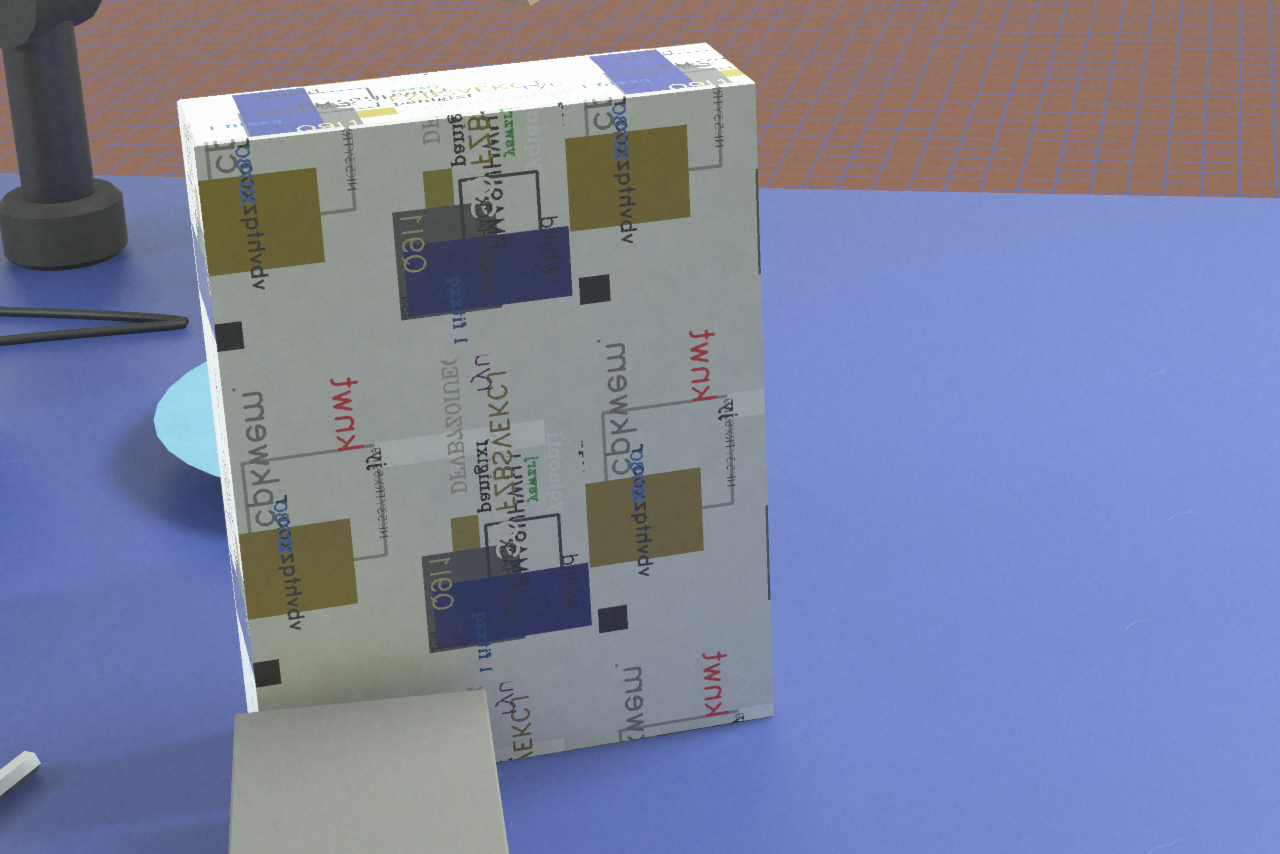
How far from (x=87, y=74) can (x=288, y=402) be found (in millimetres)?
4177

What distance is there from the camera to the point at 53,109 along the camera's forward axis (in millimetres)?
1399

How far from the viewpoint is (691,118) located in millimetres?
830

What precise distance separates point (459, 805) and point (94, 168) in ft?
11.850

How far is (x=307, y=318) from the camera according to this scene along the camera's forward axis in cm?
82.2

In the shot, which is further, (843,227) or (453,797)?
(843,227)

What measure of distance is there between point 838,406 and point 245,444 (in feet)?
1.366

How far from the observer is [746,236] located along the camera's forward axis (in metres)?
0.850

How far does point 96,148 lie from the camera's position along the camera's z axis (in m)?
4.378

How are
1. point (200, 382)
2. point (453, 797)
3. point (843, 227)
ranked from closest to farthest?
point (453, 797), point (200, 382), point (843, 227)

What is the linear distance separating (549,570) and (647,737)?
7.7 centimetres

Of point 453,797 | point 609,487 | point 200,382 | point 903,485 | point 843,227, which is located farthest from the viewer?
point 843,227

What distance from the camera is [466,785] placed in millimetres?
806

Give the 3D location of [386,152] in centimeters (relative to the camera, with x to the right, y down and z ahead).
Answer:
(-7.9, -8.5, 80.9)

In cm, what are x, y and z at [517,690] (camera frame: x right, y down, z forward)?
(-4.2, 9.0, 88.9)

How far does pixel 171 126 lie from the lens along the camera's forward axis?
4486 mm

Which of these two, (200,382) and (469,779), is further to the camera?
(200,382)

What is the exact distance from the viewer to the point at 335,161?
2.643 ft

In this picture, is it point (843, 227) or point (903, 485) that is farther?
point (843, 227)

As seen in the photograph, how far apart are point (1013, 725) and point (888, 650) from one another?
7.1 centimetres

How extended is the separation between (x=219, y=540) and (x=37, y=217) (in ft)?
1.291

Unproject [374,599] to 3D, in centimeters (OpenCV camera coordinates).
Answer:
(-8.8, 5.7, 86.3)

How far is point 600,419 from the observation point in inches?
33.86
